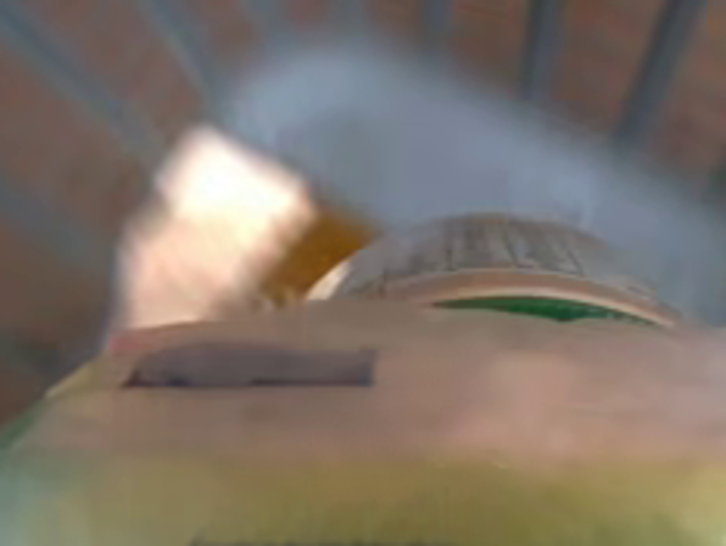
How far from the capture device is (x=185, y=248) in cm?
33.6

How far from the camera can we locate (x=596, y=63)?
29.2 cm

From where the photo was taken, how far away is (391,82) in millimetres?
354

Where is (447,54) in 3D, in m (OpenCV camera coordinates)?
(0.029, -0.072, 0.333)

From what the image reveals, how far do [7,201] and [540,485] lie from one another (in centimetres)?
24.9

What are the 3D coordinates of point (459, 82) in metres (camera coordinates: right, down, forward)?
(0.034, -0.065, 0.345)

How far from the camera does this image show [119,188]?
1.060 feet

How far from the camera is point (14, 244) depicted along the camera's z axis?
29.0 centimetres

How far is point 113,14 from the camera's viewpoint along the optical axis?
278 millimetres

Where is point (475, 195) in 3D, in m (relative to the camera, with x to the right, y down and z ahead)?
(0.040, -0.027, 0.350)

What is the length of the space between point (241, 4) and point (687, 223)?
163 millimetres

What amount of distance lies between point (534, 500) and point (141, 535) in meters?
0.02

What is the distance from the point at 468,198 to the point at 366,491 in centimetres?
30.1

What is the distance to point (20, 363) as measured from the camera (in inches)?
12.64

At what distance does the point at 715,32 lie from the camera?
0.804ft

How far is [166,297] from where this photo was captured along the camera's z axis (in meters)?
0.33
